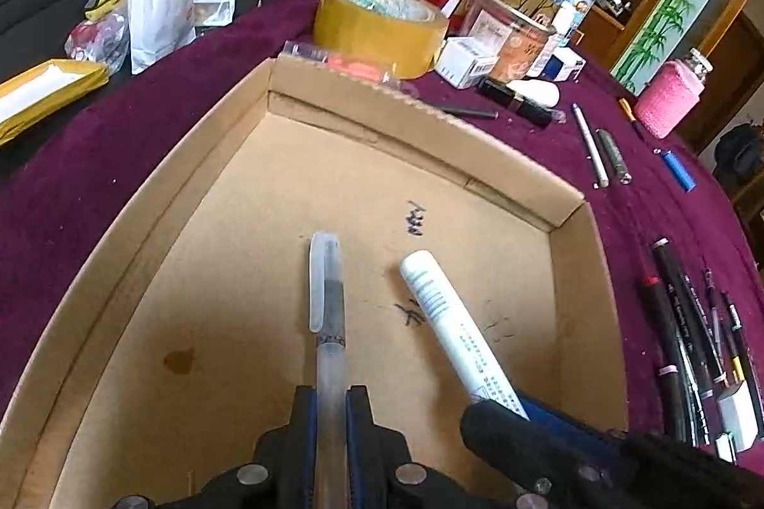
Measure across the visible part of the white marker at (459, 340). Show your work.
True span ≈ 1.6 cm
Edge pixels: (443, 350), (479, 329)
Span in the image = √((479 - 443)² + (350 - 329)²) = 42 px
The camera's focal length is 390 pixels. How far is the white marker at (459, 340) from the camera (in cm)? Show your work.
Distance = focal length · true span / span in the image = 390 · 1.6 / 42 = 14.9 cm
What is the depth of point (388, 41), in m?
0.246
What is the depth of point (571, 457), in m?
0.086
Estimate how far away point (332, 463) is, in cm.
11.8
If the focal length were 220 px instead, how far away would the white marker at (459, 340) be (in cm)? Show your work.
Distance = focal length · true span / span in the image = 220 · 1.6 / 42 = 8.4 cm
